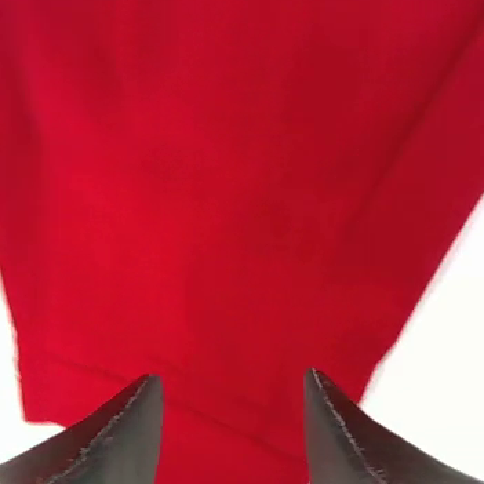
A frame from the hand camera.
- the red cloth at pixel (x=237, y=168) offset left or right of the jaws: left: 0.003 m
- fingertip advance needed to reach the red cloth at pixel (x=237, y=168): 0.110 m
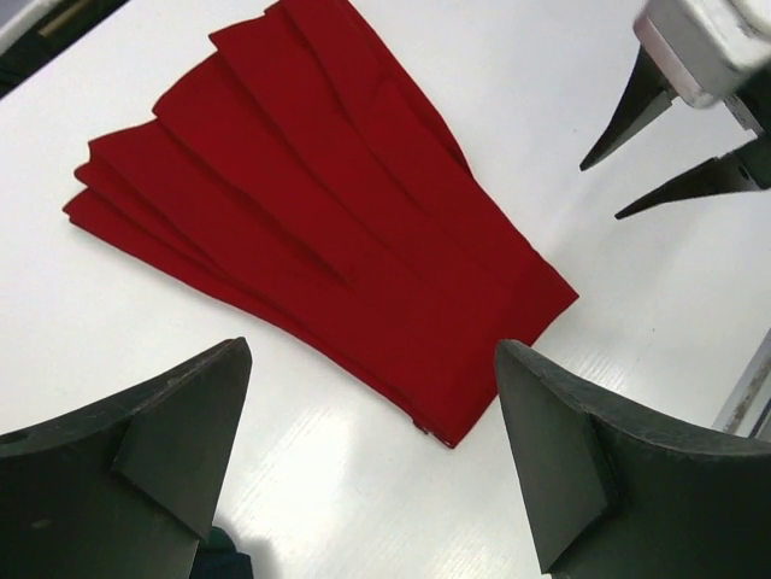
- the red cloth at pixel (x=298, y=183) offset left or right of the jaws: left: 0.073 m
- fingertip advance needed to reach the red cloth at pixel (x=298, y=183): 0.256 m
